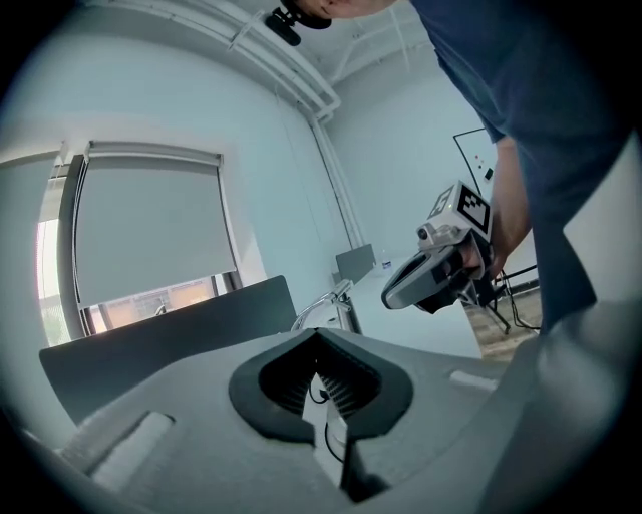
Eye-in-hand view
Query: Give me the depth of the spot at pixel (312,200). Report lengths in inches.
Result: 44.0 in from the camera.
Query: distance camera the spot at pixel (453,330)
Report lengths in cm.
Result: 32.4 cm or so.
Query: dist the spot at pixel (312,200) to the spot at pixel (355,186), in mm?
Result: approx 796 mm
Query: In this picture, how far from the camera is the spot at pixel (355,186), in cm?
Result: Close to 163.7 cm.
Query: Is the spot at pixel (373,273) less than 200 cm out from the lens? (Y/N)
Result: Y.
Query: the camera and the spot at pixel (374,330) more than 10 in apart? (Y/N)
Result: Y.
